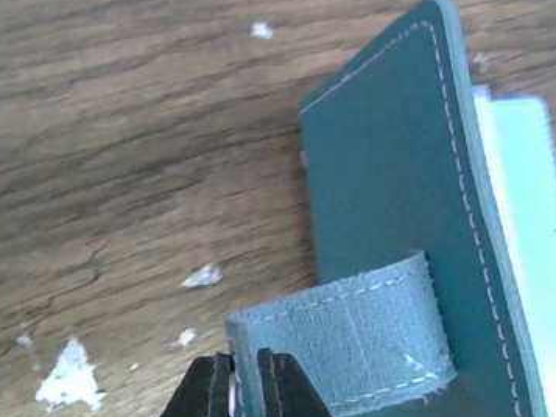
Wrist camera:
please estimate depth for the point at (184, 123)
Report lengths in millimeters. Around 170 mm
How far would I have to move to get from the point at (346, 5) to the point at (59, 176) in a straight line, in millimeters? Around 103 mm
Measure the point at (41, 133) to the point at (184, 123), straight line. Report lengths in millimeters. Around 39 mm
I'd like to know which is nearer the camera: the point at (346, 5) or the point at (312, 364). The point at (312, 364)
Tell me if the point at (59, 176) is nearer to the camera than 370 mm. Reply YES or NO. YES
